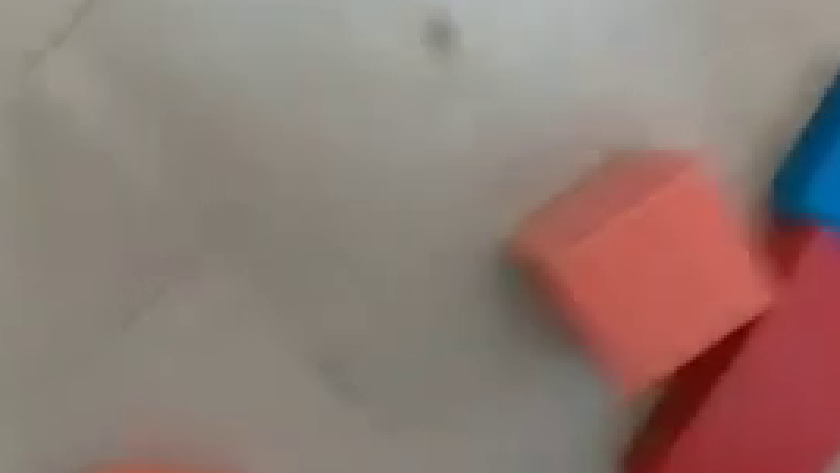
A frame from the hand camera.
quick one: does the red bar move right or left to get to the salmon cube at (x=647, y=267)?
left
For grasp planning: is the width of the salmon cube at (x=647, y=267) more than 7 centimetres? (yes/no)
no
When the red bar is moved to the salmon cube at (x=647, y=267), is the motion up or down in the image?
up
